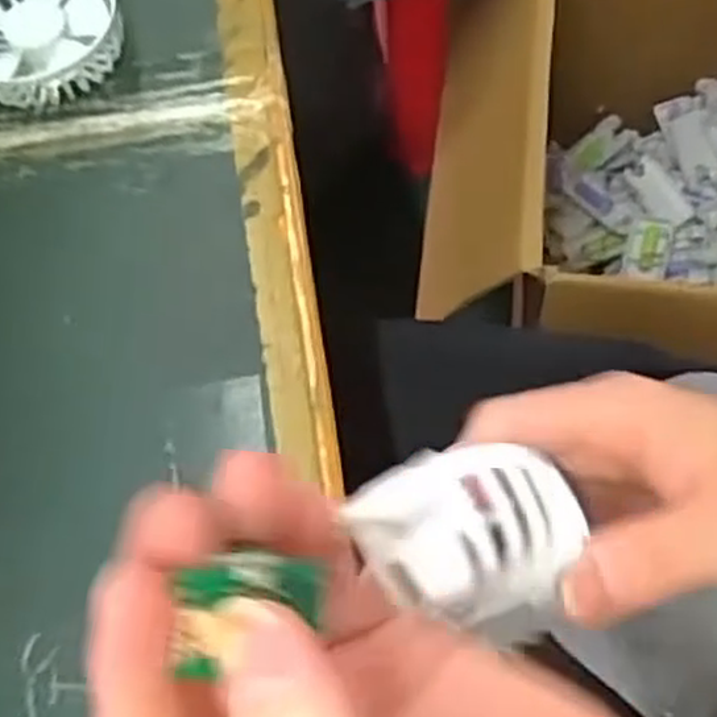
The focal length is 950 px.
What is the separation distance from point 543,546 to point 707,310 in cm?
44.1

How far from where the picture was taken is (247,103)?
49.7 centimetres

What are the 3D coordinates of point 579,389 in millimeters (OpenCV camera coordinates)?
(66, 9, 282)

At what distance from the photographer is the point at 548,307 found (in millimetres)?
669

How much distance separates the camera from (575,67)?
1.01 metres

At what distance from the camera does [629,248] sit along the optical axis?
1016mm

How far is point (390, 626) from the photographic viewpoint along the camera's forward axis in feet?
0.77

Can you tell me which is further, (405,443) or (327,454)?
(405,443)

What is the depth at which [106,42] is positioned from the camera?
0.49 meters

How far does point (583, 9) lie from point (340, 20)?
291 mm

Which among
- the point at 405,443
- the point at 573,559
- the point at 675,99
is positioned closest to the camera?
the point at 573,559

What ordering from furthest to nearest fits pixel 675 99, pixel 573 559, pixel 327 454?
pixel 675 99
pixel 327 454
pixel 573 559

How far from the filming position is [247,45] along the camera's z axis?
51.3cm

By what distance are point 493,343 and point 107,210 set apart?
0.889 ft

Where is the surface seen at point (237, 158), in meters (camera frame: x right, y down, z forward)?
(-0.061, -0.102, 0.488)

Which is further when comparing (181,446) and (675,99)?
(675,99)

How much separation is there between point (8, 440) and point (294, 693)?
31.1cm

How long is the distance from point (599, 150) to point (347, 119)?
31.7 cm

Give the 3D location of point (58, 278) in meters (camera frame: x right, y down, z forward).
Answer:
(-0.144, -0.039, 0.472)

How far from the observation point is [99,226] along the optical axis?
18.91 inches

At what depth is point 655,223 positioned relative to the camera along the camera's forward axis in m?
0.99

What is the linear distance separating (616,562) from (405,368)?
0.38m

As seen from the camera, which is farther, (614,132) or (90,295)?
(614,132)
